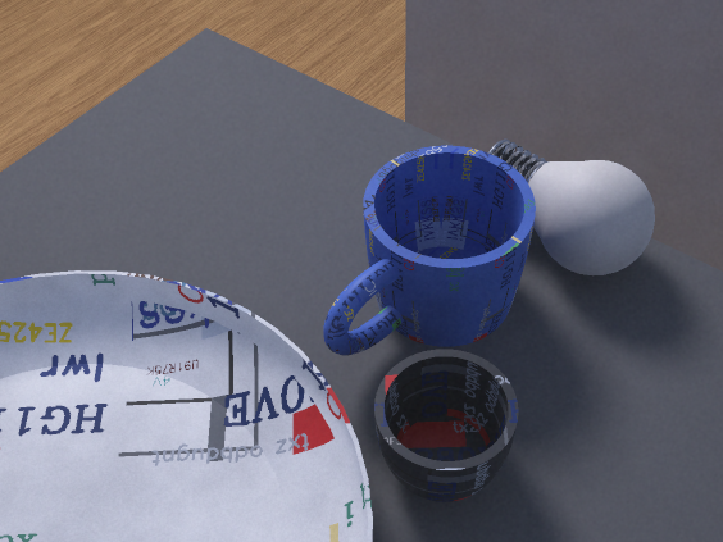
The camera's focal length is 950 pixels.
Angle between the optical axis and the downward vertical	41°
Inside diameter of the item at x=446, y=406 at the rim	4.6 centimetres
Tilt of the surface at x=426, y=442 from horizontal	0°
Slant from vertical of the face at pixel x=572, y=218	37°
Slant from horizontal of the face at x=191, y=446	0°
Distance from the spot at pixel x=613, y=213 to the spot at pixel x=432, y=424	11.9 centimetres
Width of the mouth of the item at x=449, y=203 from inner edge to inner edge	6.2 centimetres
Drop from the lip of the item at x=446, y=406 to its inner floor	3.4 centimetres
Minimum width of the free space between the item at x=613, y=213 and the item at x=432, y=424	7.9 centimetres
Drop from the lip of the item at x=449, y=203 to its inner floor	5.6 centimetres
